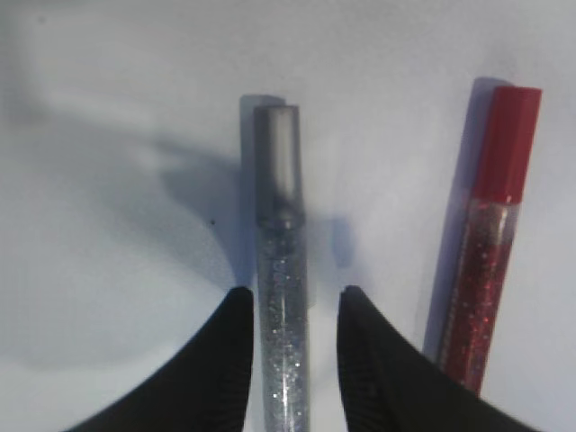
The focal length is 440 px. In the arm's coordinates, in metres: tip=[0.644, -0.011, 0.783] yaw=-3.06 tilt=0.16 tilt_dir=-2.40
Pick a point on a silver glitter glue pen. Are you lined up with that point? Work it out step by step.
Silver glitter glue pen: at (281, 243)
Spot straight below the gripper: (292, 303)
Error right in the image ≈ -0.003 m
Error up in the image ≈ 0.019 m
Image right, in the arm's axes = (cos(yaw), sin(yaw)) = (cos(-3.06), sin(-3.06)) = (-0.997, -0.082)
Image up, in the arm's axes = (-sin(yaw), cos(yaw)) = (0.082, -0.997)
Move = error right × image right + error up × image up = -0.003 × (-0.997, -0.082) + 0.019 × (0.082, -0.997) = (0.005, -0.019) m
Goal = tip + move = (0.644, -0.011) + (0.005, -0.019) = (0.649, -0.030) m
Distance to move = √(0.005² + (-0.019)²) = 0.01965 m
Lined up (within 0.02 m)? 0.01965 < 0.02, so yes
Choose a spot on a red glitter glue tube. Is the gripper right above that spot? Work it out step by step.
Red glitter glue tube: at (499, 186)
Spot straight below the gripper: (292, 303)
Error right in the image ≈ 0.060 m
Error up in the image ≈ 0.033 m
Image right, in the arm's axes = (cos(yaw), sin(yaw)) = (cos(-3.06), sin(-3.06)) = (-0.997, -0.082)
Image up, in the arm's axes = (-sin(yaw), cos(yaw)) = (0.082, -0.997)
Move = error right × image right + error up × image up = 0.060 × (-0.997, -0.082) + 0.033 × (0.082, -0.997) = (-0.057, -0.038) m
Goal = tip + move = (0.644, -0.011) + (-0.057, -0.038) = (0.587, -0.049) m
Distance to move = √((-0.057)² + (-0.038)²) = 0.069 m
Lined up (within 0.02 m)? 0.069 ≥ 0.02, so no
